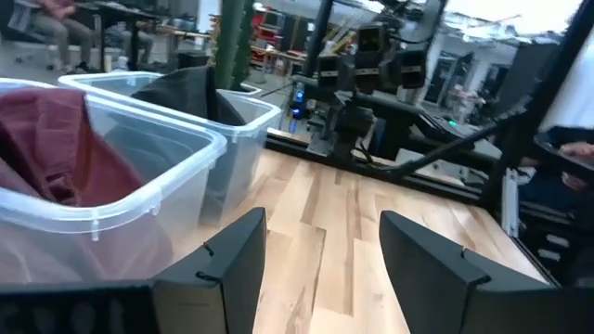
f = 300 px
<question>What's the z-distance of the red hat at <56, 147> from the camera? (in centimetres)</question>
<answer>26.9 centimetres</answer>
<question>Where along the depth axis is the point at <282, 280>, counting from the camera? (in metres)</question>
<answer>0.370 metres</answer>
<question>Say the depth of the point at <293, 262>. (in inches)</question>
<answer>16.0 inches</answer>
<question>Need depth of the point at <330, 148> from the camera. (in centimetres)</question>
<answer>76.3 centimetres</answer>
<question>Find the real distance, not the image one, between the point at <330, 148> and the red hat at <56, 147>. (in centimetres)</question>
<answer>57.8 centimetres</answer>
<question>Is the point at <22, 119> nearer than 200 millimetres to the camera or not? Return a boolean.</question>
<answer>false</answer>
